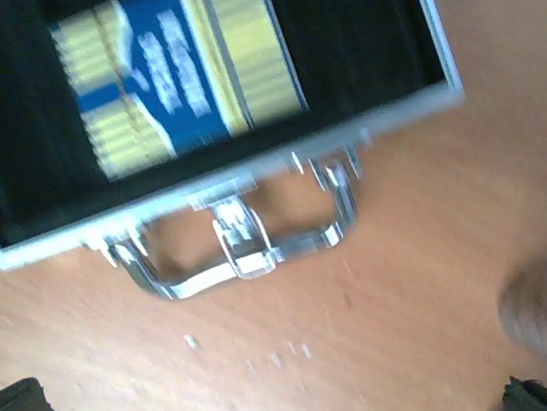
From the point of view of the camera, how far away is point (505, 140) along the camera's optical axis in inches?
8.46

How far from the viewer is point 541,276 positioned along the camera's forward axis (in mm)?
205

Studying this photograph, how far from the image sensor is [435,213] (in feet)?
0.712

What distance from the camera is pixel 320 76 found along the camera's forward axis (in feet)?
0.657

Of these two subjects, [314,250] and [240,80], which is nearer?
[240,80]

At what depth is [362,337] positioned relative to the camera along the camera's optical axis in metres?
0.219

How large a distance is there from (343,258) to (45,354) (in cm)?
15.6

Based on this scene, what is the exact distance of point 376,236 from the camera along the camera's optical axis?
21.9cm

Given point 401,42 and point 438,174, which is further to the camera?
point 438,174

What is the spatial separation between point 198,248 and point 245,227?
0.032 meters

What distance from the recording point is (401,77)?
0.634 feet

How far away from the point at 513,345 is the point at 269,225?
0.126 meters

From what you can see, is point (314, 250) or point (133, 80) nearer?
point (133, 80)

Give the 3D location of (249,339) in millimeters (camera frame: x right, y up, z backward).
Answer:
(-12, -64, -223)

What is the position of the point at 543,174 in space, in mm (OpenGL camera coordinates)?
(122, 14, -214)

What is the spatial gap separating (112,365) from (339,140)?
154 mm

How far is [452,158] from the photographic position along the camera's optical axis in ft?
0.711

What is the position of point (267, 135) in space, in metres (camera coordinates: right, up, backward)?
(-0.002, 0.028, -0.195)

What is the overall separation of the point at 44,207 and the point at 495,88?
20.7 centimetres

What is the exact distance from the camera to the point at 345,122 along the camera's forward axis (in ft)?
0.623

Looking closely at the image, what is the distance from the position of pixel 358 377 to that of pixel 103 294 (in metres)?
0.130
